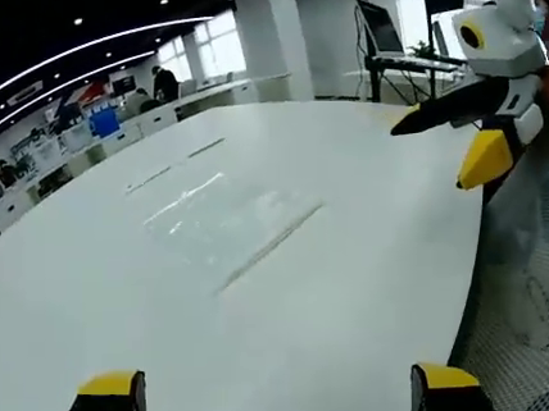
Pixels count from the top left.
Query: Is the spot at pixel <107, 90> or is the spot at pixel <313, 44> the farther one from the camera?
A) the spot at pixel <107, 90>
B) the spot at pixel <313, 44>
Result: A
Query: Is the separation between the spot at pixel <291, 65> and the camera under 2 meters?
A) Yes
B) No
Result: B
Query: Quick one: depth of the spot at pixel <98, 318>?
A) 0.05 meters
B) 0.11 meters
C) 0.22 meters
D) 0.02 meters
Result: C
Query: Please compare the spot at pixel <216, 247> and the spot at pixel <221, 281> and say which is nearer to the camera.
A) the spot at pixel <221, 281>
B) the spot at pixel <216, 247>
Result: A
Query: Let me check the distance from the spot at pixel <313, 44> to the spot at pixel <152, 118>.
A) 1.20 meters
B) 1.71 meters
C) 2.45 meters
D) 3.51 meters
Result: D
